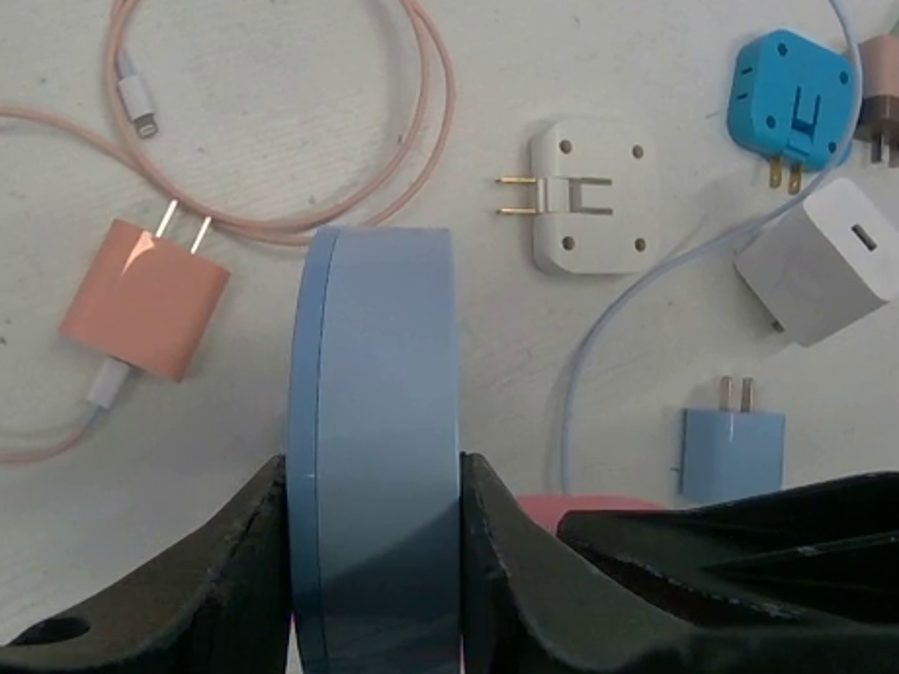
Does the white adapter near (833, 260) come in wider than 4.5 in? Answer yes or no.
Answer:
no
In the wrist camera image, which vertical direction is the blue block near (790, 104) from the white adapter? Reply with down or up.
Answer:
up
